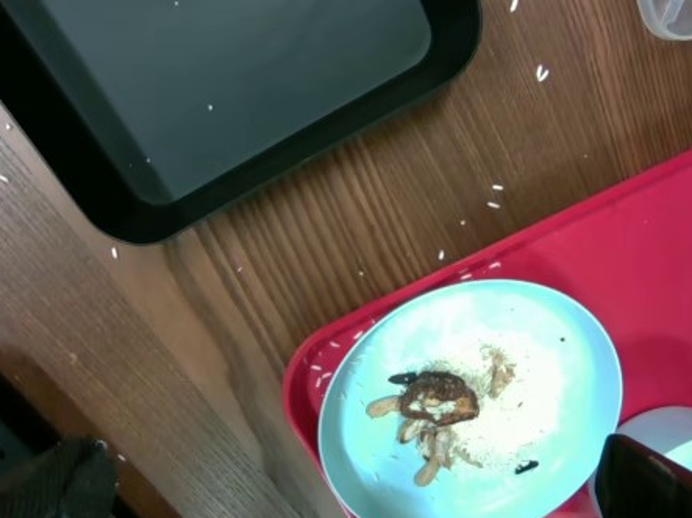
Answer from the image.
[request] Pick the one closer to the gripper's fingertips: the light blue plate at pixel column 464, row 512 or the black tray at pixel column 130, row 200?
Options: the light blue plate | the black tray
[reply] the black tray
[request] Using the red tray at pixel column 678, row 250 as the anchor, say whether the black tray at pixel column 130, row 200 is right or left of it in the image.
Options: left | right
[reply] left
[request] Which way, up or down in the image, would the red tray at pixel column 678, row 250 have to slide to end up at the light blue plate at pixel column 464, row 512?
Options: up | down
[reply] down
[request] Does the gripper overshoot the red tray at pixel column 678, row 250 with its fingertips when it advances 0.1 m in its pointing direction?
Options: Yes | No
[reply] No
